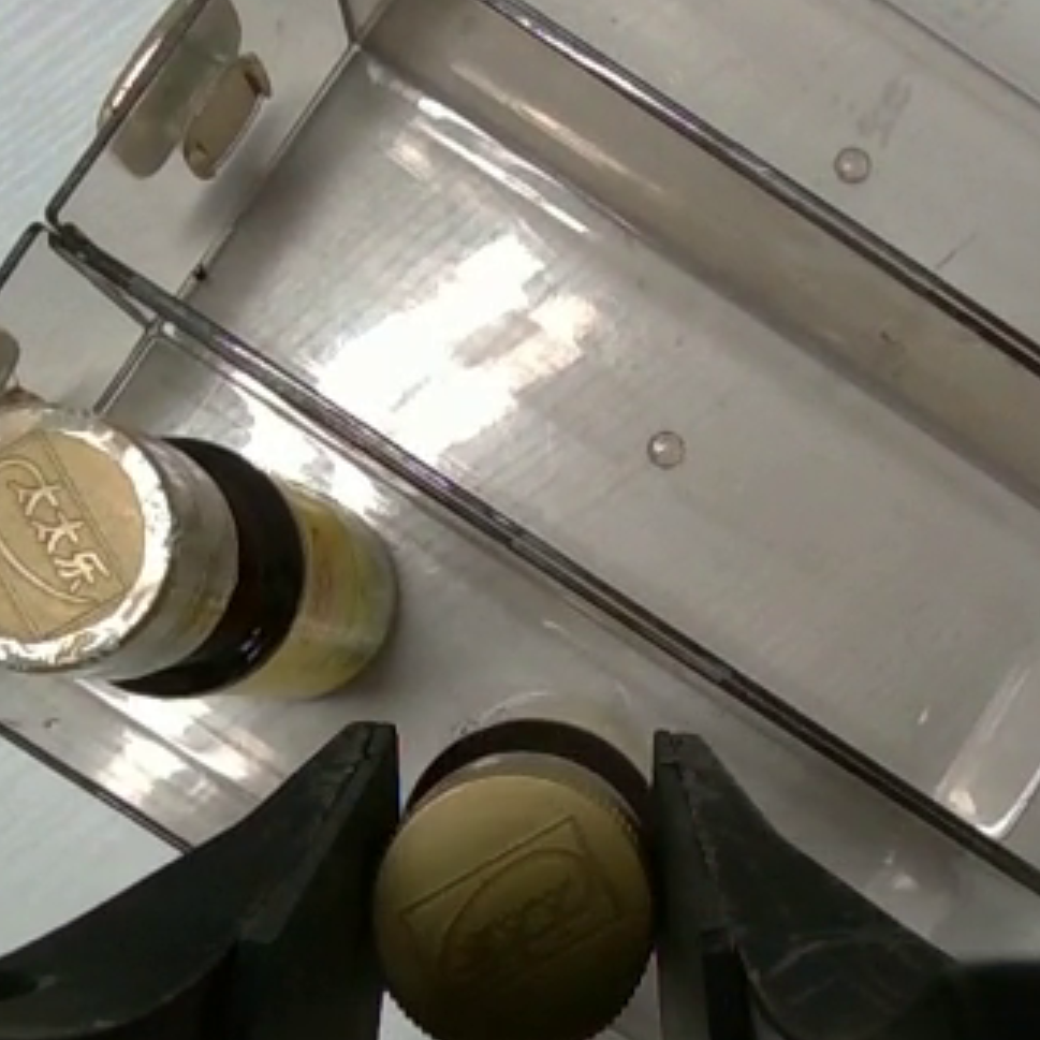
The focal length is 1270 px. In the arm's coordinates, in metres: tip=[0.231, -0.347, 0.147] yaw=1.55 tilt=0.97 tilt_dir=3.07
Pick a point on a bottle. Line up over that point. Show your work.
Bottle: at (513, 887)
Spot straight below the gripper: (526, 759)
Offset right in the picture ≈ -0.002 m
Offset up in the picture ≈ -0.011 m
Picture right, in the arm's axes = (cos(yaw), sin(yaw)) = (cos(1.55), sin(1.55)) = (0.021, 1.000)
Picture up, in the arm's axes = (-sin(yaw), cos(yaw)) = (-1.000, 0.021)
Move = offset right × picture right + offset up × picture up = -0.002 × (0.021, 1.000) + (-0.011) × (-1.000, 0.021) = (0.011, -0.002) m
Target = tip + move = (0.231, -0.347) + (0.011, -0.002) = (0.242, -0.349) m
Distance to move = √(0.011² + (-0.002)²) = 0.011 m
Lined up to begin with (within 0.02 m)? 0.011 < 0.02, so yes
